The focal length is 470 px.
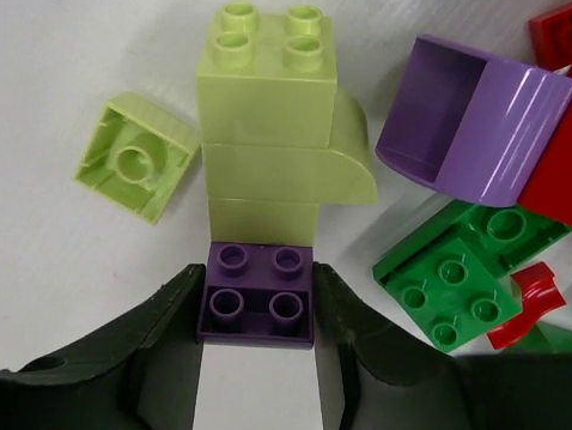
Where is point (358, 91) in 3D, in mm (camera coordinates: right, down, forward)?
(24, -42, 160)

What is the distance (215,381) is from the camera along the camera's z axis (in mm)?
219

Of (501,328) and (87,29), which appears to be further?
(501,328)

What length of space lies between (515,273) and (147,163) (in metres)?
0.144

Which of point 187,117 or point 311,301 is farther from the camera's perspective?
point 187,117

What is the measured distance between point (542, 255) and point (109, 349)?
0.164 m

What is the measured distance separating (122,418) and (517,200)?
102mm

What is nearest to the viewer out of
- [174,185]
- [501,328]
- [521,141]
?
[521,141]

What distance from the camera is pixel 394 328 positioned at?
9.1cm

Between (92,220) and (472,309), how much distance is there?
14.5cm

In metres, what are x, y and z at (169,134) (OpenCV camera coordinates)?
(-0.038, -0.026, 0.150)

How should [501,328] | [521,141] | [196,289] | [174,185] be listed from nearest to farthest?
[521,141], [196,289], [174,185], [501,328]

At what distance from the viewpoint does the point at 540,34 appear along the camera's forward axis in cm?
14.2

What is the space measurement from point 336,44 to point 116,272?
0.415 feet

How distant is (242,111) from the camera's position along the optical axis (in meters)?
0.116

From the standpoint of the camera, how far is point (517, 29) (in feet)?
0.488

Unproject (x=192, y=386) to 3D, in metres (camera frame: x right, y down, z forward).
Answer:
(-0.025, 0.045, 0.122)

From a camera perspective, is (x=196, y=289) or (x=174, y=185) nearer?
(x=196, y=289)

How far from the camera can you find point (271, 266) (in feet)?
0.452

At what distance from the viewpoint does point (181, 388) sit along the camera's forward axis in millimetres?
108

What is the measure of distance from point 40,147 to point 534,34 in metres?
0.175

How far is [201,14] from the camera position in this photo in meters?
0.152

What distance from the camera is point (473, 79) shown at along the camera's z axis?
102 mm
